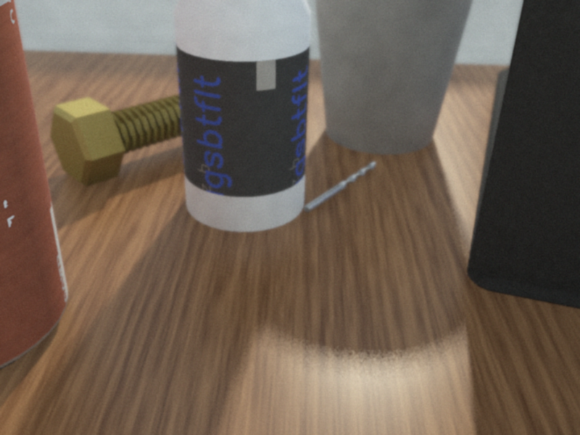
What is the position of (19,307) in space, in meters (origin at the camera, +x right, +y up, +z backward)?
(-0.073, -0.024, -0.176)

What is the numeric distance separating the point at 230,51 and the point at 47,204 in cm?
7.6

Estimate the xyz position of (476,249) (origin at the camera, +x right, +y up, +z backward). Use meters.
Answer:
(0.059, -0.010, -0.205)

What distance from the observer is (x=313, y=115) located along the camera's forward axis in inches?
13.89

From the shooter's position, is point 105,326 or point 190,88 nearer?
point 105,326

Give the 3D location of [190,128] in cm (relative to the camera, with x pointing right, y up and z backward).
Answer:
(-3.6, 3.2, -23.6)

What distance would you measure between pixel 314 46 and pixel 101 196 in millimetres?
426

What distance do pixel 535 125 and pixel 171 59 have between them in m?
0.318

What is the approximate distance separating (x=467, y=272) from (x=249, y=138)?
3.44 inches

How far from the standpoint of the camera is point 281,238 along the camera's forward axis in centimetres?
24.5

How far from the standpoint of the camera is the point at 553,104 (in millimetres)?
154

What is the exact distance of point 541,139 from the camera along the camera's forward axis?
0.536 feet

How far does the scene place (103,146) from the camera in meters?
0.267

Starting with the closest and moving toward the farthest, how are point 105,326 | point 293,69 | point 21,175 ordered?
point 21,175, point 105,326, point 293,69

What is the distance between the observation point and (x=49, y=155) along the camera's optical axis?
0.992 ft

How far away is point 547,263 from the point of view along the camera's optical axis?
200 mm

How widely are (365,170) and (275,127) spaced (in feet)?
0.241

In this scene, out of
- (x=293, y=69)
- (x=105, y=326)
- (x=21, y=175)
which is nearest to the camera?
(x=21, y=175)

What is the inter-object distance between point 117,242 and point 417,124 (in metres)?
0.149

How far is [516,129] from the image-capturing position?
0.536 feet

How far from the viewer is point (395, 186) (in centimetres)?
28.3

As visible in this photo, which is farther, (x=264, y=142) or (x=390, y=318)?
(x=264, y=142)

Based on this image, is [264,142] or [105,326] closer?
[105,326]
